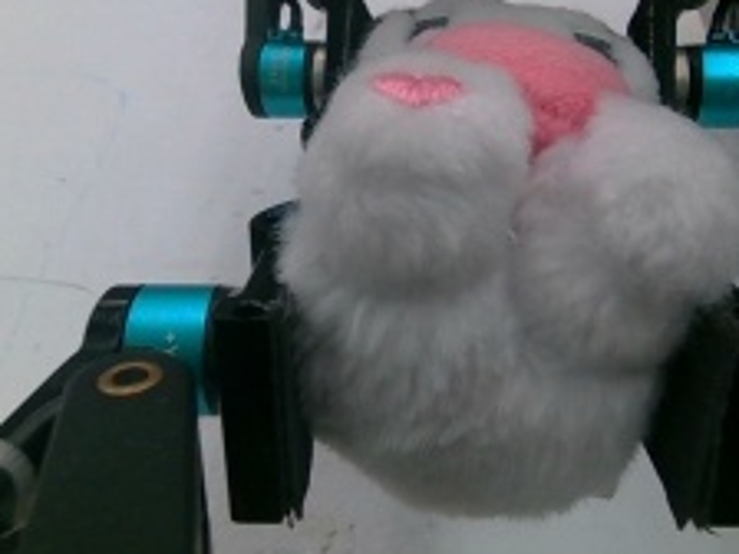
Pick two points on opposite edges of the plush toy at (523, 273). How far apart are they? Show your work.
Real size ≈ 4.5 cm
Endpoints: (309, 151), (667, 355)
Size in the image = √((667 − 309)² + (355 − 151)²) = 412 px
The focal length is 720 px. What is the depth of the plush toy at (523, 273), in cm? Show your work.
Distance = focal length × real size / size in the image = 720 × 4.5 / 412 = 7.9 cm
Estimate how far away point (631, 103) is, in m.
0.085
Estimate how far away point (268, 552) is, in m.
0.213
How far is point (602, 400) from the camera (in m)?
0.080
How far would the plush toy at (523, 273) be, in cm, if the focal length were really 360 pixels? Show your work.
Distance = focal length × real size / size in the image = 360 × 4.5 / 412 = 3.9 cm
